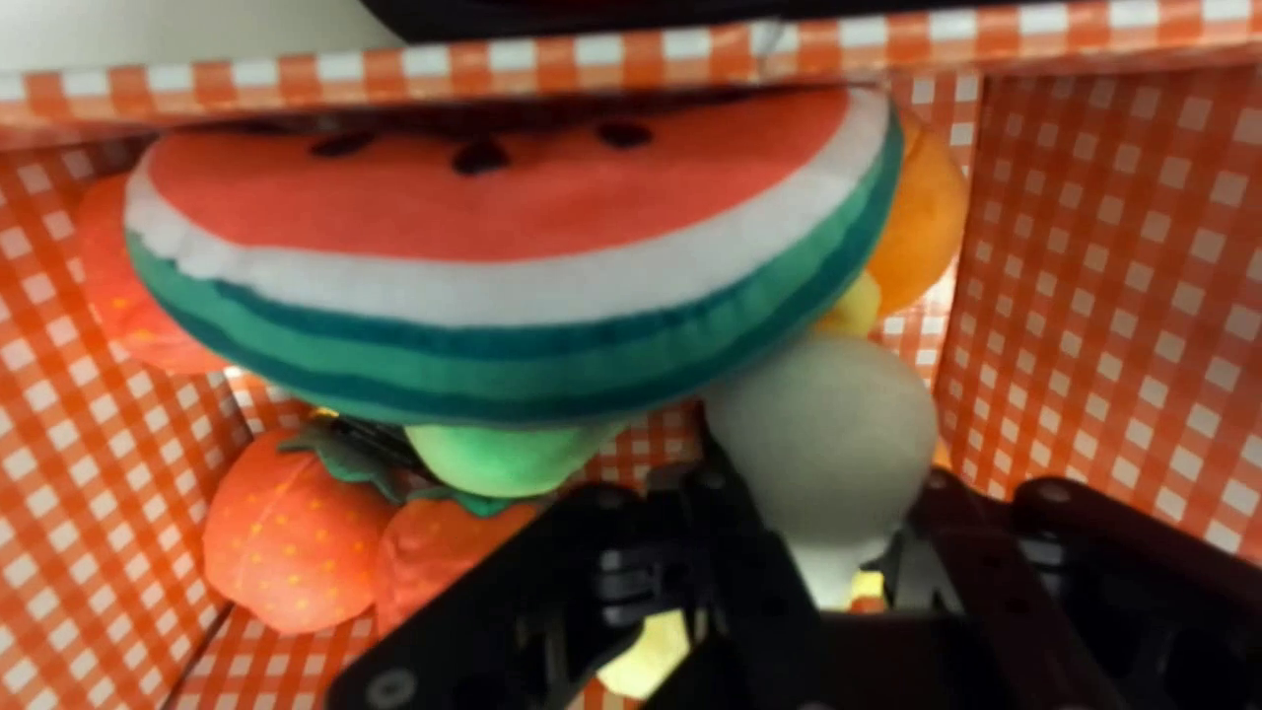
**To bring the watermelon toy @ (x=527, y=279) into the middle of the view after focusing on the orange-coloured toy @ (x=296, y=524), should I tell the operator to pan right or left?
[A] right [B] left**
[A] right

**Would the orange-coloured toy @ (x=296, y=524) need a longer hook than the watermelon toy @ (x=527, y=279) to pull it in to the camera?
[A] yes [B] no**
[A] yes

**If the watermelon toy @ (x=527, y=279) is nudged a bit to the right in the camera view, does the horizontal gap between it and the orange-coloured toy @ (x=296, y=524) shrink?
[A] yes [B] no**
[B] no

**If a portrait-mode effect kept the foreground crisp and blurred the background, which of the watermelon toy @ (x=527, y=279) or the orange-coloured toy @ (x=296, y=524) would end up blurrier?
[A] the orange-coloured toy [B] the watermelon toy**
[A] the orange-coloured toy

